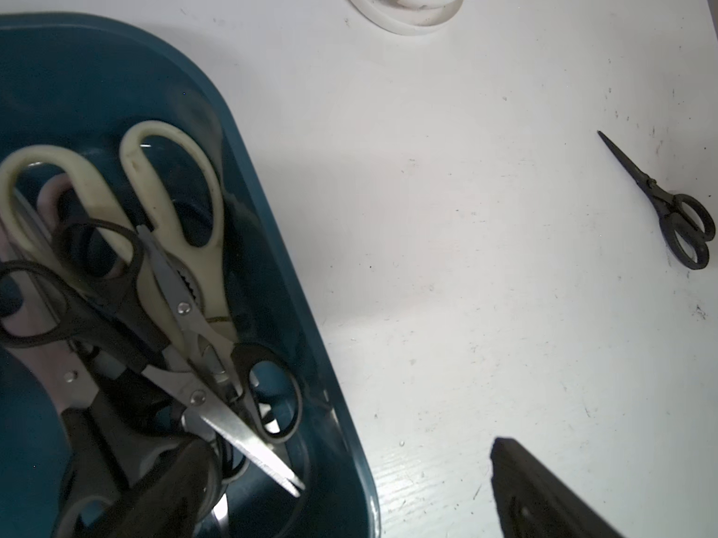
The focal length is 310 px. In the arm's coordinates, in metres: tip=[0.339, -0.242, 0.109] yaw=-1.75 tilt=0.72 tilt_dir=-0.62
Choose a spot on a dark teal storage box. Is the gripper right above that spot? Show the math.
Dark teal storage box: at (333, 387)
Going straight down, the gripper lands at: (308, 408)
Gap right in the picture ≈ 0.004 m
Gap up in the picture ≈ 0.013 m
Picture right, in the arm's axes = (cos(yaw), sin(yaw)) = (cos(-1.75), sin(-1.75)) = (-0.178, -0.984)
Picture up, in the arm's axes = (-sin(yaw), cos(yaw)) = (0.984, -0.178)
Move = gap right × picture right + gap up × picture up = 0.004 × (-0.178, -0.984) + 0.013 × (0.984, -0.178) = (0.012, -0.006) m
New position = tip + move = (0.339, -0.242) + (0.012, -0.006) = (0.351, -0.248) m
Length of the move = √(0.012² + (-0.006)²) = 0.013 m
Lined up (within 0.02 m)? 0.013 < 0.02, so yes
